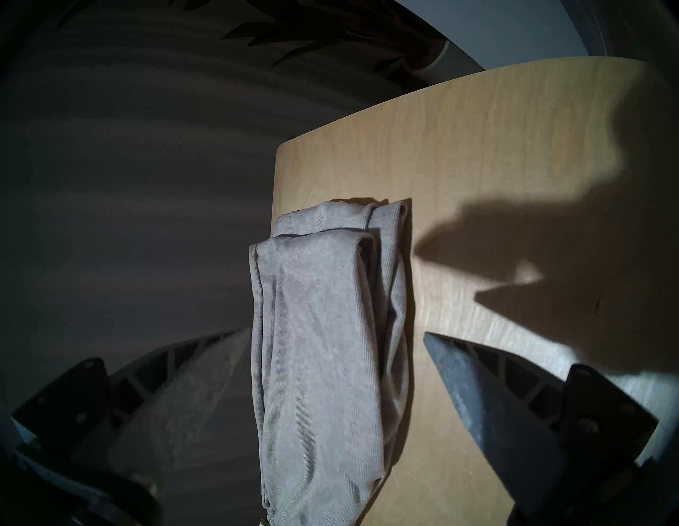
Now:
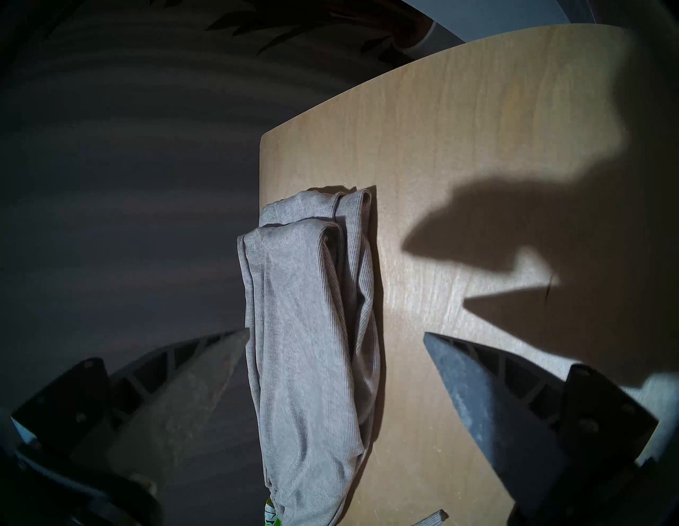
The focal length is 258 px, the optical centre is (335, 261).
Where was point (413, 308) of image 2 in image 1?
[450, 326]
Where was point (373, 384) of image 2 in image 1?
[401, 404]
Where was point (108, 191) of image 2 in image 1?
[113, 192]
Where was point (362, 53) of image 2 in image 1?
[374, 73]
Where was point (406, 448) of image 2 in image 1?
[432, 472]
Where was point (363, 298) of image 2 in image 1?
[395, 314]
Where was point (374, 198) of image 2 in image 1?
[409, 211]
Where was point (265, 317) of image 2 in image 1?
[275, 330]
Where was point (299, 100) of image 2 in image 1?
[310, 115]
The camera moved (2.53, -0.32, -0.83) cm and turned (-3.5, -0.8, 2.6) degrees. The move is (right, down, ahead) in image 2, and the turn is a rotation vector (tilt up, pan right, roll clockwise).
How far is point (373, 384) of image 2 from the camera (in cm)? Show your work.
Same point in image 1: (401, 404)
Lens distortion: too large to triangulate
Depth by eye ≈ 18.9 cm
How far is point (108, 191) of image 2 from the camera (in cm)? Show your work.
Same point in image 1: (113, 192)
Lens distortion: too large to triangulate
Depth by eye ≈ 65.1 cm
